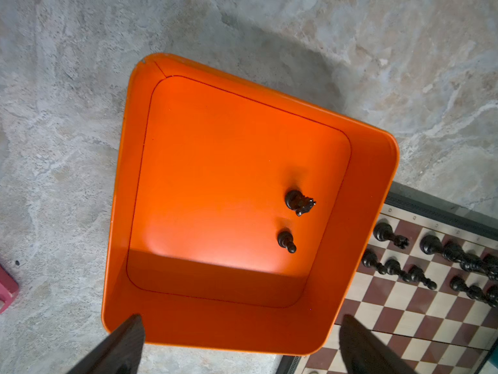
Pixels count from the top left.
To set a cup down as far from the black pawn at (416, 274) as possible, which side of the image should it go on, right or left?
a) left
b) right
Answer: a) left
Would swinging the camera right bring the black pawn closer to the middle of the image?
a) no
b) yes
Answer: b) yes
